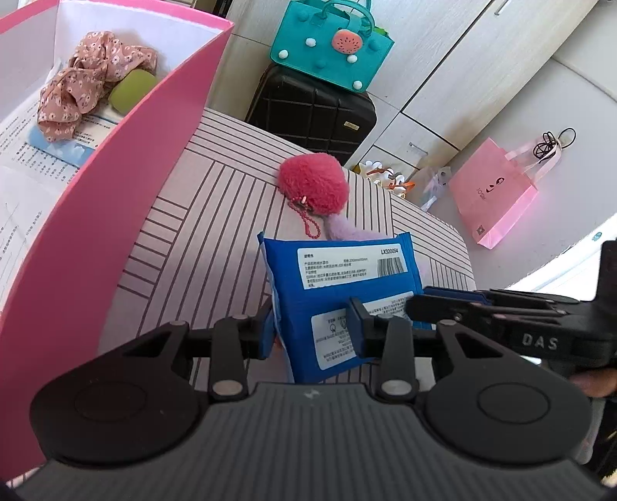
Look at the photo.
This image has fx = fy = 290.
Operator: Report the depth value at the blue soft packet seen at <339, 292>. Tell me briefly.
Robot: Around 0.153 meters.
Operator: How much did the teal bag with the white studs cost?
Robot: The photo doesn't show its price, so I can't tell.
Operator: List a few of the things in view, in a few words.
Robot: fluffy pompom, teal bag, black case, pink paper bag, scrunchie
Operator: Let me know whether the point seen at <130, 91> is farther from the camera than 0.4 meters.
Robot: no
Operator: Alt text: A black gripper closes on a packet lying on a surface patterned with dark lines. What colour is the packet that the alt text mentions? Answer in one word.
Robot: Blue
